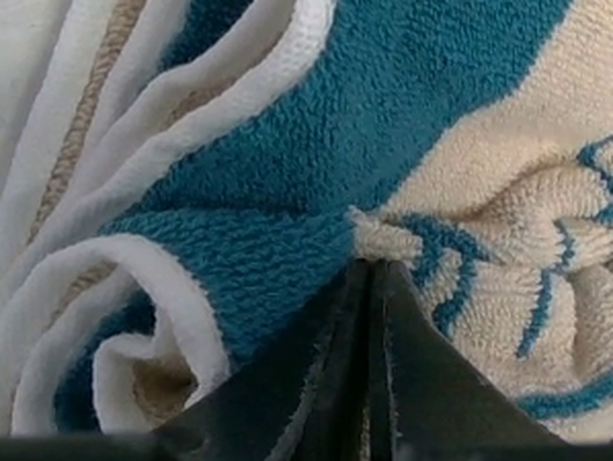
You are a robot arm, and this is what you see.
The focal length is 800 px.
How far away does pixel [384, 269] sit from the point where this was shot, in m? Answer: About 0.136 m.
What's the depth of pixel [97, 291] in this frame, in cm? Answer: About 11.6 cm.
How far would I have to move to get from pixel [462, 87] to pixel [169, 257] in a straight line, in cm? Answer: About 5.1 cm.
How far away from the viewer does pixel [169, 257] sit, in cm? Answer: About 10.6 cm.
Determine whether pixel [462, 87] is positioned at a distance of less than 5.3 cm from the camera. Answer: No.
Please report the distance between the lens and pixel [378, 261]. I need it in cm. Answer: About 13.7 cm.
